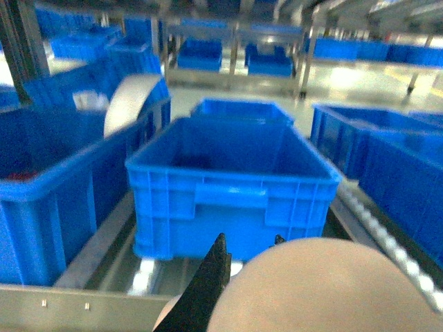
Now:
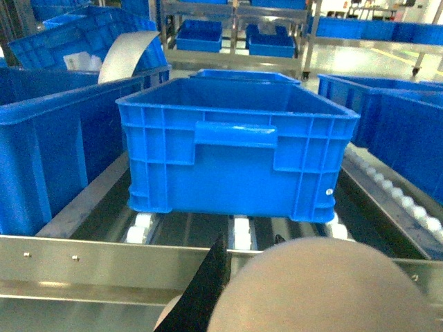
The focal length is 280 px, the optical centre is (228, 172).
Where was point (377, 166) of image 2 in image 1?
[365, 202]
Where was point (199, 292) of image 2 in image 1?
on the gripper
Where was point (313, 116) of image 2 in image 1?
[300, 182]
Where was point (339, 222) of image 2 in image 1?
hidden
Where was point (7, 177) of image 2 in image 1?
[31, 238]
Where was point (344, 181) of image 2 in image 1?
[332, 220]
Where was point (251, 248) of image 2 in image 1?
hidden
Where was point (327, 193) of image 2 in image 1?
hidden
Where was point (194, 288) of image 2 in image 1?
on the gripper
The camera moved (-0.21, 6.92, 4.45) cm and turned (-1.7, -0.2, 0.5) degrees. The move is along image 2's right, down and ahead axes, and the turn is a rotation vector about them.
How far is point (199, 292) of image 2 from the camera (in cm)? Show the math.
In image 1: it moves with the camera, so can't triangulate
Depth ≈ 7.7 cm
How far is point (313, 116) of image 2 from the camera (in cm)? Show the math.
In image 1: (300, 182)
Lens distortion: small
With the camera's turn undone = (300, 182) rotated by (1.7, 0.2, -0.5) degrees = (301, 173)
Disparity in y = 173 - 116 = 57 px
Pixels from centre = 173 - 172 = 1 px
Depth = (focal length * move down - pixels from centre * move ahead) / disparity = (280 * 6.92 - 1 * 4.45) / 57 = (1937.6 - 4.45) / 57 = 1933.15 / 57 = 33.9 cm
